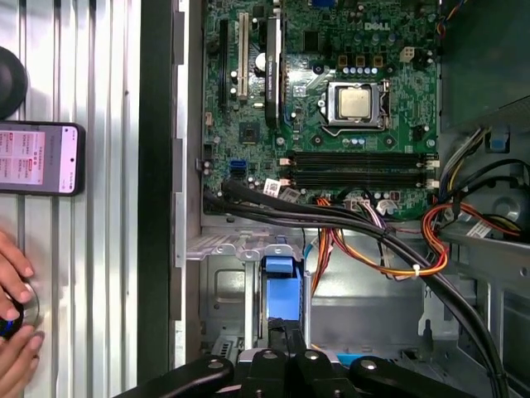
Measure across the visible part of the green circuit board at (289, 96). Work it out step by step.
Real size ≈ 24.7 cm
Endpoints: (204, 96), (436, 96)
Apparent size = 436 − 204 = 232 px
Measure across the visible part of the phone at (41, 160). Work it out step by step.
Real size ≈ 7.9 cm
Endpoints: (41, 194), (42, 122)
Apparent size = √((42 − 41)² + (194 − 122)²) = 72 px
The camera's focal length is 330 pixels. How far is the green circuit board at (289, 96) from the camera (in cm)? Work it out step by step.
Depth = focal length × real size / apparent size = 330 × 24.7 / 232 = 35.1 cm
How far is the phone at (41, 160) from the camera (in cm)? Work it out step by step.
Depth = focal length × real size / apparent size = 330 × 7.9 / 72 = 36.2 cm
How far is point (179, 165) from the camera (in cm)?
19.5
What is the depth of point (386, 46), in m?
0.344
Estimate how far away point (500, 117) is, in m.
0.287
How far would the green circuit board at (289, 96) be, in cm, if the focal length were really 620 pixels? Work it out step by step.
Depth = focal length × real size / apparent size = 620 × 24.7 / 232 = 66.0 cm
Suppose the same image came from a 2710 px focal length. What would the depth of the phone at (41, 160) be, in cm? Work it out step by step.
Depth = focal length × real size / apparent size = 2710 × 7.9 / 72 = 297.3 cm
